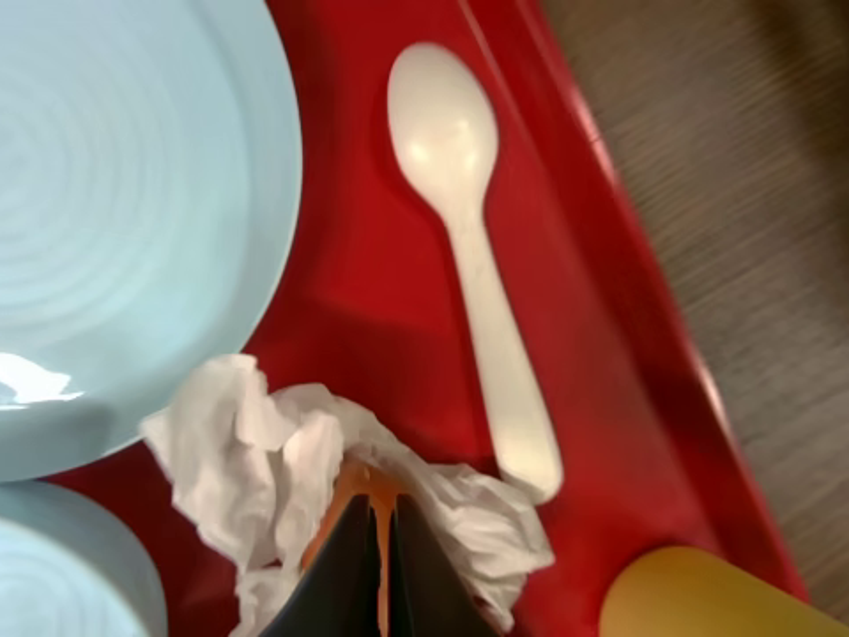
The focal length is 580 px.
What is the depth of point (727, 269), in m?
0.209
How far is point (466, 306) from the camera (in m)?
0.192
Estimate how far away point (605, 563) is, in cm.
21.4
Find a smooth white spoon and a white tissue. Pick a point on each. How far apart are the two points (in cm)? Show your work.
Smooth white spoon: pixel (441, 114), depth ≈ 17.9 cm
White tissue: pixel (248, 445), depth ≈ 15.0 cm
Gap in the image plane ≈ 11.0 cm
Depth gap = 17.9 - 15.0 = 2.9 cm
Straight-line distance = √(gap in the image plane² + depth gap²) = √(11.0² + 2.9²) = 11.4 cm
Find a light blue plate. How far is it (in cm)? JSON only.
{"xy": [62, 133], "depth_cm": 17.0}
